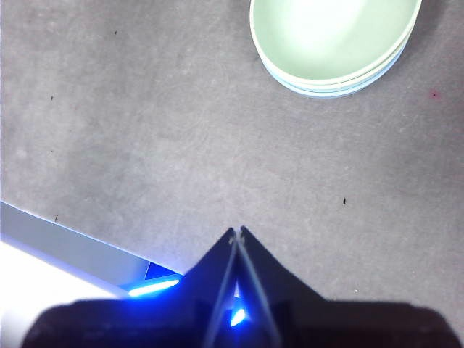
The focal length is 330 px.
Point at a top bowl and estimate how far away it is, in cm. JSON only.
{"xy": [313, 41], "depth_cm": 34.7}
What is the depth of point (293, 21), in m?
0.347
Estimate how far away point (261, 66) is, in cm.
36.5
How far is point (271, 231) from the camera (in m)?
0.347
